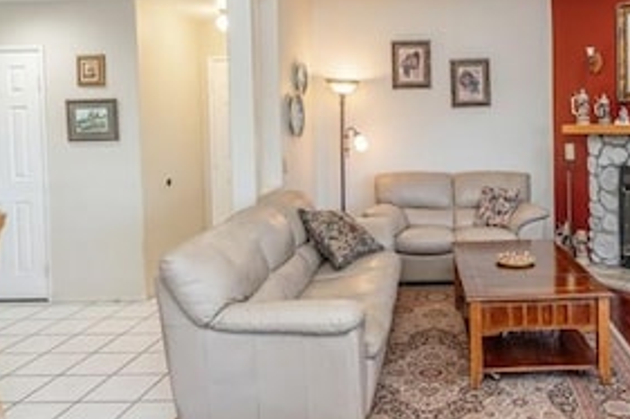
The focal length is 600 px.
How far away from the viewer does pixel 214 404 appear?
9.48 feet

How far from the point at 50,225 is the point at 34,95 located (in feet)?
3.39

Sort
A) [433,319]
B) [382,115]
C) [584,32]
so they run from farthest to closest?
[382,115], [584,32], [433,319]

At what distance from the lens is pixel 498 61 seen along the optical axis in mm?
5567

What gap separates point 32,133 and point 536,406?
14.3 feet

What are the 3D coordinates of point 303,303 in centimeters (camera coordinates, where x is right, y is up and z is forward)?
(-2, -39, 277)

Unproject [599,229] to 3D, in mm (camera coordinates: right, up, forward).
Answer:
(2530, -188, 5003)

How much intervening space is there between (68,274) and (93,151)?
99 cm

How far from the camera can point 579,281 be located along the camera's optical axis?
10.2 feet

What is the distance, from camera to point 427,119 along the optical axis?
5.85 m

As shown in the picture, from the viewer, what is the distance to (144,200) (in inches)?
205

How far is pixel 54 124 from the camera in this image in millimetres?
5268

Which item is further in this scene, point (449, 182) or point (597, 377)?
point (449, 182)

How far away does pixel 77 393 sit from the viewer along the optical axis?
366 cm

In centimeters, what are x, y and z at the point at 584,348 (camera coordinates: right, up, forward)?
(149, -76, 320)

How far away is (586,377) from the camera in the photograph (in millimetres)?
3064

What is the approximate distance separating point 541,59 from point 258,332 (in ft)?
13.5

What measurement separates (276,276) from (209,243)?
1.83 ft

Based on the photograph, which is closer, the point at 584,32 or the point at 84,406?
the point at 84,406

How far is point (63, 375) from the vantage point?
3919 mm

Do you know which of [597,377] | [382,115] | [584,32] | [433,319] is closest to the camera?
[597,377]

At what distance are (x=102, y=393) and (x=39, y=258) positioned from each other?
2.19 m

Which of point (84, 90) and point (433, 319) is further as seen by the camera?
point (84, 90)
